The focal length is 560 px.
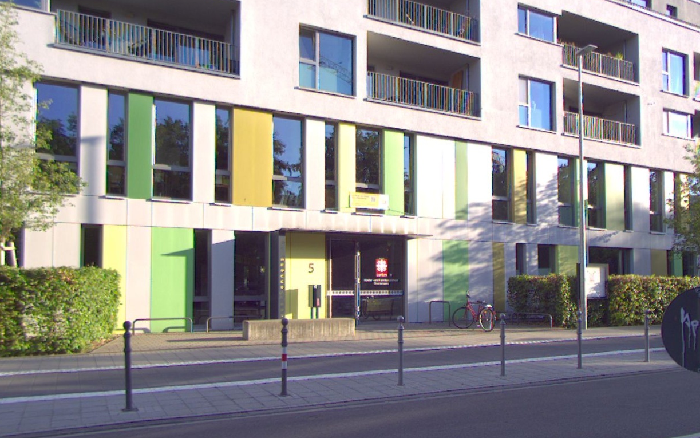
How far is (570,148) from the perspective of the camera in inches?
954

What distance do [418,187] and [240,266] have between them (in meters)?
23.7

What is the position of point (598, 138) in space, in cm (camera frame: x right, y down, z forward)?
(1110, -342, 2502)

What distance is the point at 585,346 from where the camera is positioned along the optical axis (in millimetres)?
12532

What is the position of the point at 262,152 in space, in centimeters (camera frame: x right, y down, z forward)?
(-276, -202, 1822)

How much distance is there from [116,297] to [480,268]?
13046 mm

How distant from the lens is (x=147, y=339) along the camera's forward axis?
44.0ft

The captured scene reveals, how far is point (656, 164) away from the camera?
2701cm

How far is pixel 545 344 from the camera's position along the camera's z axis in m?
12.6

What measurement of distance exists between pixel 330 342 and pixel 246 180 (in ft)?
22.5

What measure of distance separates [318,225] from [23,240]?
8.35 meters

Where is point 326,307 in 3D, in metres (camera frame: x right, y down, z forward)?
(-0.77, 2.85, 18.80)

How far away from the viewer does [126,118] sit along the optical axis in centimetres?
1650

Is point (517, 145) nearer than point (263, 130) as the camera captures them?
No

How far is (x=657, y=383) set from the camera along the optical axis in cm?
823

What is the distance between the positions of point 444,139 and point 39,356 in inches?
603

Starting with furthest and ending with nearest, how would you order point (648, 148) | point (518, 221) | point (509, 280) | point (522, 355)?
point (648, 148) > point (518, 221) > point (509, 280) > point (522, 355)

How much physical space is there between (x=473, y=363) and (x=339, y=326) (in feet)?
18.5

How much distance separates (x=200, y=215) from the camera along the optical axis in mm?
17137

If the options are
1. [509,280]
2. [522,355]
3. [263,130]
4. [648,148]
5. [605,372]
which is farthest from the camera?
[648,148]

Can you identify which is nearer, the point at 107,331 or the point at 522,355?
the point at 522,355

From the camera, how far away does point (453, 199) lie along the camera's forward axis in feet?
70.3

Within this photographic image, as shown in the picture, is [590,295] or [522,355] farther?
[590,295]
